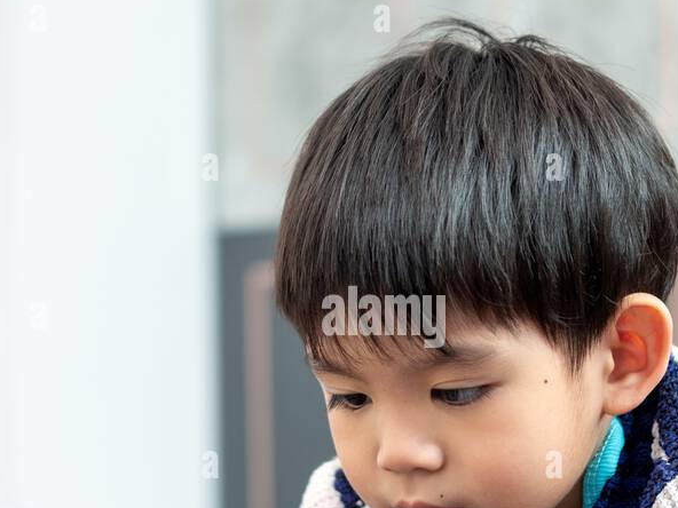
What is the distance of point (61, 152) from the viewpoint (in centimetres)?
276

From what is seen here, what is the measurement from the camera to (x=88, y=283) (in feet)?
9.19

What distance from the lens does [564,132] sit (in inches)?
35.6

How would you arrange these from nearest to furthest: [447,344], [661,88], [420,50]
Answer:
[447,344] < [420,50] < [661,88]

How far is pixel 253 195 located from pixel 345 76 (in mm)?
311

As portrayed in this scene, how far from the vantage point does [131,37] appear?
293 cm

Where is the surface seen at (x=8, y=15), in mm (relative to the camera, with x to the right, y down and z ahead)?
(-585, -421, 2642)

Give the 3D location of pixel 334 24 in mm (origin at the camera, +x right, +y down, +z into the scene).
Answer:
(-7, -465, 3006)

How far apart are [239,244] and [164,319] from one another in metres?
0.23

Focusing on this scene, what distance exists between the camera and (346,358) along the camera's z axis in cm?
83

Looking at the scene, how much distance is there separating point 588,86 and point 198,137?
2165mm

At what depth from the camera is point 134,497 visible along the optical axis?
2877mm

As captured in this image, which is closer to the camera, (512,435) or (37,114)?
(512,435)

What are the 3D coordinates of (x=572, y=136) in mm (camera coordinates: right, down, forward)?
(145, -73, 907)

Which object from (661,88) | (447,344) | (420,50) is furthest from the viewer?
(661,88)

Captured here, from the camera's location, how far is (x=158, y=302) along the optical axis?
9.68 feet

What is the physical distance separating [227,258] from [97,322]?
0.35 m

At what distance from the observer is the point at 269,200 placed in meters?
3.04

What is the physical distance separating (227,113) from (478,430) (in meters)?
2.31

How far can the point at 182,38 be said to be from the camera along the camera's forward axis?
305 centimetres

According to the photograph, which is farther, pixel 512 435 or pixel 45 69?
pixel 45 69

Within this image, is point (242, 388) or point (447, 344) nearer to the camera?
point (447, 344)

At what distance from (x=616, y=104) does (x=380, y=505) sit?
30 cm
